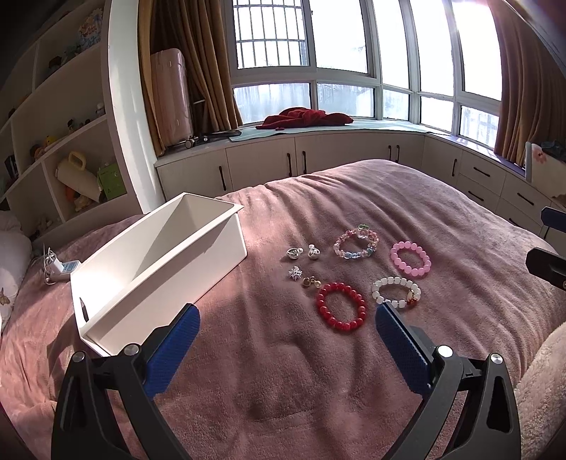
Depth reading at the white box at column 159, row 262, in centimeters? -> 23.0 centimeters
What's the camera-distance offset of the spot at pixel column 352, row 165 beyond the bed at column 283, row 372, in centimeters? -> 45.4 centimeters
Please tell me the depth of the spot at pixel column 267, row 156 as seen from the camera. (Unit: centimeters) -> 102.7 centimeters
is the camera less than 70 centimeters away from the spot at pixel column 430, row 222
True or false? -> True
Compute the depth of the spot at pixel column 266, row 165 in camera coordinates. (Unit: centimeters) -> 105.1 centimeters
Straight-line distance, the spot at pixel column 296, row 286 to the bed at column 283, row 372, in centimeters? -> 12.8 centimeters
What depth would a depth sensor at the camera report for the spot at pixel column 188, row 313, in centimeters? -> 9.9 centimeters
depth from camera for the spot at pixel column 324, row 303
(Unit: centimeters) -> 26.9 centimeters
